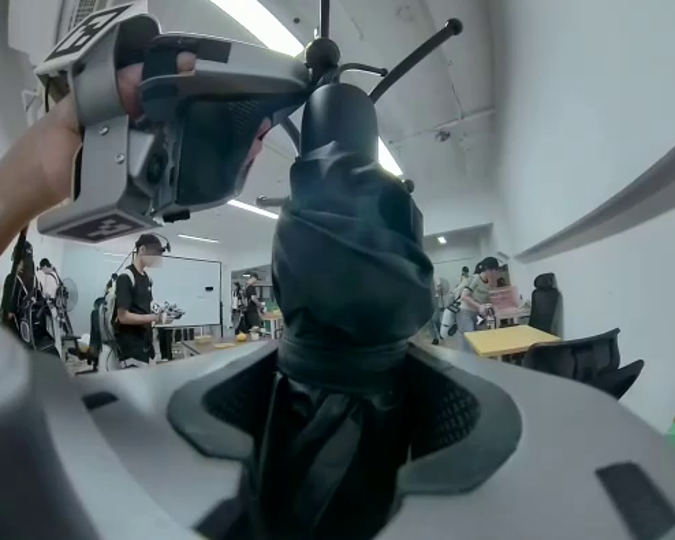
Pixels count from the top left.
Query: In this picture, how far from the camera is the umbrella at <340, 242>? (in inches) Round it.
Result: Looks like 3 in.
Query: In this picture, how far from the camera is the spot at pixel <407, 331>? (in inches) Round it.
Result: Looks like 4 in.
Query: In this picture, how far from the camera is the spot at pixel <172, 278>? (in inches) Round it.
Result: Looks like 94 in.
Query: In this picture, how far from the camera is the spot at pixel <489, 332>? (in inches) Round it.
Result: Looks like 62 in.
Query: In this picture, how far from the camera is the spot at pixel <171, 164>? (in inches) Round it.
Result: Looks like 4 in.
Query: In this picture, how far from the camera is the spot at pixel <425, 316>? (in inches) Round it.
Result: Looks like 4 in.
